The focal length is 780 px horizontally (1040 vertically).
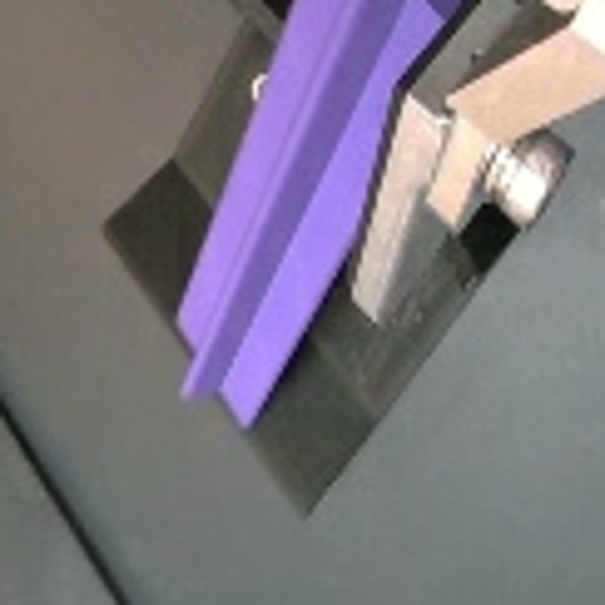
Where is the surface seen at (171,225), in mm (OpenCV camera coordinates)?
(-55, -24, 320)

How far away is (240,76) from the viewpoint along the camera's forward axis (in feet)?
1.029

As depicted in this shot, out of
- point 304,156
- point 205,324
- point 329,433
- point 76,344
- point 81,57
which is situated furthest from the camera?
point 76,344

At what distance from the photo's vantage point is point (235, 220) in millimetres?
256

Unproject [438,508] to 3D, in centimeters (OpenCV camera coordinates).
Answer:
(5.1, 5.9, 31.6)

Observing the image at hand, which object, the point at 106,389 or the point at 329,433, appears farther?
the point at 106,389

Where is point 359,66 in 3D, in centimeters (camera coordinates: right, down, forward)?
(1.4, -4.4, 19.4)

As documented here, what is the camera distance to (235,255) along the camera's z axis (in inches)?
10.29

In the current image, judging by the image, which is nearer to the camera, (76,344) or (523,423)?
(523,423)

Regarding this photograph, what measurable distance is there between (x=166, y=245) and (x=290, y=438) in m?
0.077

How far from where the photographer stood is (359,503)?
0.329m

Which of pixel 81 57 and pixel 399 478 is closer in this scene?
pixel 399 478

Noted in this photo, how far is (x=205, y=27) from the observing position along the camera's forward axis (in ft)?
1.063

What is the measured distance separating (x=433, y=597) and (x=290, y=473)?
0.071 m

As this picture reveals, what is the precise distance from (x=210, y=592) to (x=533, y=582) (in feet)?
0.458

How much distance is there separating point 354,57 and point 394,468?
0.531ft

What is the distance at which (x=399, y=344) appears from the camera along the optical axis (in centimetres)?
30.6

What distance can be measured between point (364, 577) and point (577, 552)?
8.1cm

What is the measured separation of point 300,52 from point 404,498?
15.9cm

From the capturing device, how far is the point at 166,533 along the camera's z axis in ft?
1.212

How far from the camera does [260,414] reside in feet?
0.994

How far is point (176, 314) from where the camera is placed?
30.8cm

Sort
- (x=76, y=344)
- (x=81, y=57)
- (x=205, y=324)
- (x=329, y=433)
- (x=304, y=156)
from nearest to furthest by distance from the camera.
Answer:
(x=304, y=156) → (x=205, y=324) → (x=329, y=433) → (x=81, y=57) → (x=76, y=344)
